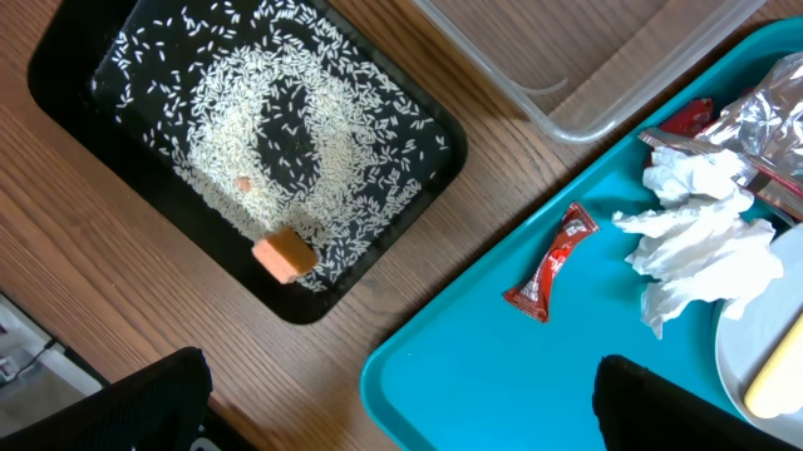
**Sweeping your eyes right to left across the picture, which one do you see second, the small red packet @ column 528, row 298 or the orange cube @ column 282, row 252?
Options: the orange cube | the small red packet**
the orange cube

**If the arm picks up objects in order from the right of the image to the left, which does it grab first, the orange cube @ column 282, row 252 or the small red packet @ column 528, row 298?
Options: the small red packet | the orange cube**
the small red packet

